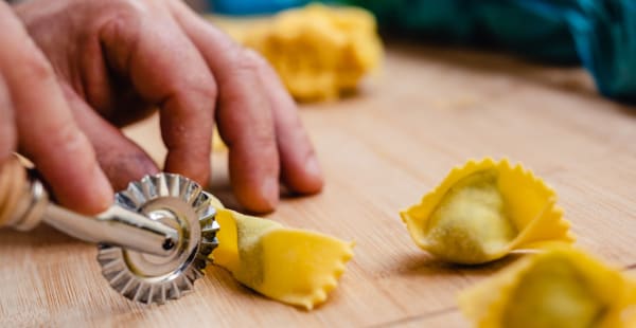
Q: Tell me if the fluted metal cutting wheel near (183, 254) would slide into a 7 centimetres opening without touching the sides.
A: yes
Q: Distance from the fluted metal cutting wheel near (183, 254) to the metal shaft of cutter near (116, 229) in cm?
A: 2.9
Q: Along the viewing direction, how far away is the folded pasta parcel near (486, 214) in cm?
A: 35.1
